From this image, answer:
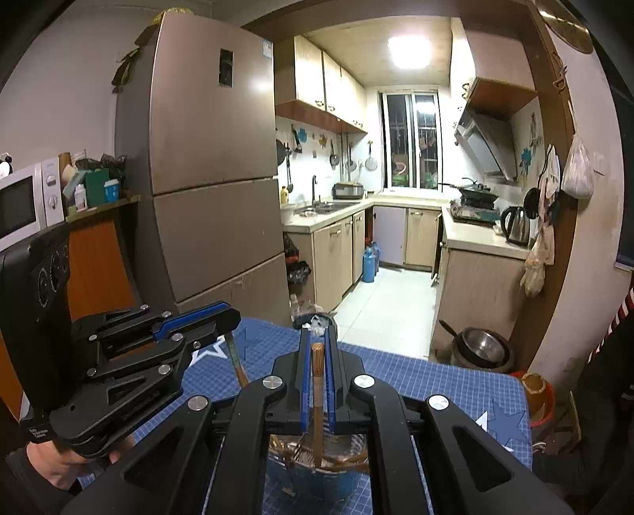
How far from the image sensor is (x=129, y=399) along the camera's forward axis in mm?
72

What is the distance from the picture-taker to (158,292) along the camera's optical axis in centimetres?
76.7

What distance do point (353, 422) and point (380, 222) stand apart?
2.770 metres

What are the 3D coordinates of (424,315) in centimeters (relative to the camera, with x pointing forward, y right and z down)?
(185.9, 90.3, 37.4)

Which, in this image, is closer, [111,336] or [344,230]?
[111,336]

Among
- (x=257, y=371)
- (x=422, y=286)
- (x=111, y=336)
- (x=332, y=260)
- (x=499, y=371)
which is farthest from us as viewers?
(x=422, y=286)

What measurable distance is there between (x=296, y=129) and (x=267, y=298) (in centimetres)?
177.2

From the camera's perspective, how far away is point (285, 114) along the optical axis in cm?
173.7

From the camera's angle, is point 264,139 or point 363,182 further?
point 363,182

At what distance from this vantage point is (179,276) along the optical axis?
68.9 cm

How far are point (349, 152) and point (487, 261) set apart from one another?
244.3cm

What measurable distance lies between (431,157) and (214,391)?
127.17 inches

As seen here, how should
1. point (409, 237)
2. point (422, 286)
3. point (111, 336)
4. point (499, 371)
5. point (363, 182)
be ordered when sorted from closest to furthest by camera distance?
point (111, 336) → point (499, 371) → point (422, 286) → point (409, 237) → point (363, 182)

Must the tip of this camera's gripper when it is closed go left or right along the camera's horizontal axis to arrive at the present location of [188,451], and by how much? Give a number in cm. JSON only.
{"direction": "left", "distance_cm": 3.3}

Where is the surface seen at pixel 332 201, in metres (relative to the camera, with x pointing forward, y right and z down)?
(2.634, 0.182, -0.760)

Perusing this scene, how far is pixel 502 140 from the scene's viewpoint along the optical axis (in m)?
1.161

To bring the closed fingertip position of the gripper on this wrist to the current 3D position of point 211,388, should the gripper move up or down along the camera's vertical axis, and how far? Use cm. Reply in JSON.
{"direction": "down", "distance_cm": 20.8}

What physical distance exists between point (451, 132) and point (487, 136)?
1.392 m

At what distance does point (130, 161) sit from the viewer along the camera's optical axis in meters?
0.644

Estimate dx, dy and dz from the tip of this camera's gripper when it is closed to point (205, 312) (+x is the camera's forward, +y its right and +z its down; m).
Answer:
(0.021, -0.075, -0.008)

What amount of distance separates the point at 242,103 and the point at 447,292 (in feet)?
4.353

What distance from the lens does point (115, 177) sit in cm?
62.8

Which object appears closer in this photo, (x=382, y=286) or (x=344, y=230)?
(x=344, y=230)

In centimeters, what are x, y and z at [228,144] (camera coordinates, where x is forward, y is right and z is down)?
(73.6, -30.8, -44.1)

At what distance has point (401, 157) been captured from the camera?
2781 mm

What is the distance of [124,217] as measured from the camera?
783mm

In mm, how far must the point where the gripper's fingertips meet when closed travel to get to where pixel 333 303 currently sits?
1852
